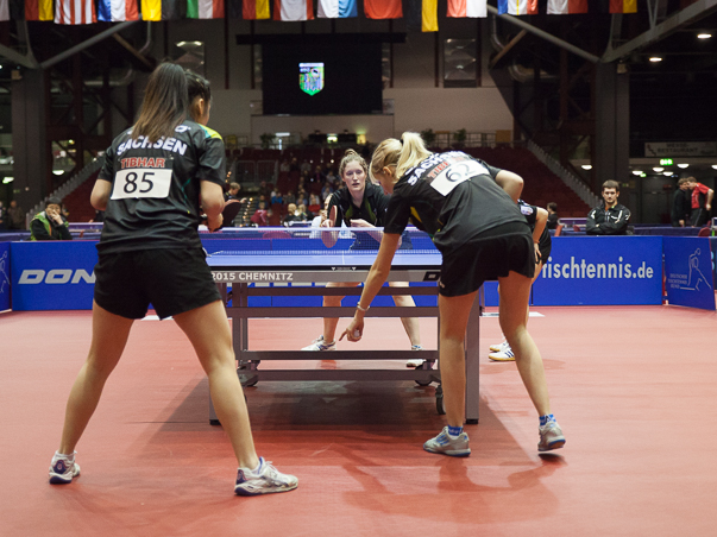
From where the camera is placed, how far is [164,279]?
304cm

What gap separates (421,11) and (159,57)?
18.6m

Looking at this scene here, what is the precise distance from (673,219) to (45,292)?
12556mm

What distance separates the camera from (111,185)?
3.24m

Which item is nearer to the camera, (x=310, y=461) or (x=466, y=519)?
(x=466, y=519)

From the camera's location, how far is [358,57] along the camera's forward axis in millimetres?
30510

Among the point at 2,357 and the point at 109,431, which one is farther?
the point at 2,357

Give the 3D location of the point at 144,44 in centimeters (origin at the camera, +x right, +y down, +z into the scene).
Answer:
(-927, -970, 3275)

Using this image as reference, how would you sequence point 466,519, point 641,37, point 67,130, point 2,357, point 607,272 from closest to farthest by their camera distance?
point 466,519, point 2,357, point 607,272, point 641,37, point 67,130

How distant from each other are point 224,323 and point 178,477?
87 cm

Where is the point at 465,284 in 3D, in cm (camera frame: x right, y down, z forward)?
(50, 8, 360)

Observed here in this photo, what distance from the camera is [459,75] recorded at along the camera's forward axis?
36.1m

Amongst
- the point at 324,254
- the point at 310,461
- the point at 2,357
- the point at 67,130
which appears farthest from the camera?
the point at 67,130

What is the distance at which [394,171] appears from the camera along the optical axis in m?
4.01

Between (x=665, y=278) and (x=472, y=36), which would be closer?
(x=665, y=278)

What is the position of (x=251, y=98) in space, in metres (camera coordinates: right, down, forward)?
(-5.06, -8.06, 35.89)

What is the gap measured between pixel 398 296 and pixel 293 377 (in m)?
1.29

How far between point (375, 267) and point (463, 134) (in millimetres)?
31529

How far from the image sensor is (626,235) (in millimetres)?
11368

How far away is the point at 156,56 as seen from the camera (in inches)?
1383

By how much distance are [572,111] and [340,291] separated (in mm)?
33352

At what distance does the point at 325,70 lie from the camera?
30588mm

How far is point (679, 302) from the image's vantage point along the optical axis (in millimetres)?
11033
